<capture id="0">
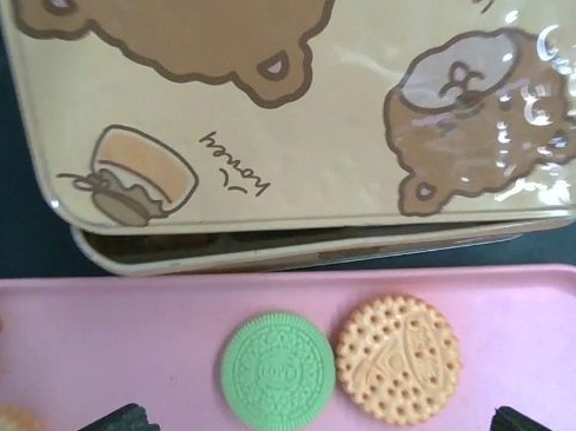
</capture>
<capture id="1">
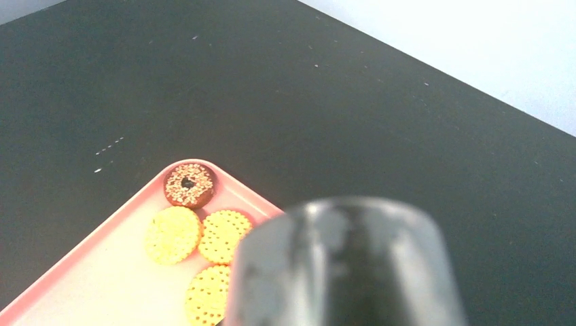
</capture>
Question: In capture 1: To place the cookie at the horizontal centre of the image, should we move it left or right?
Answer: right

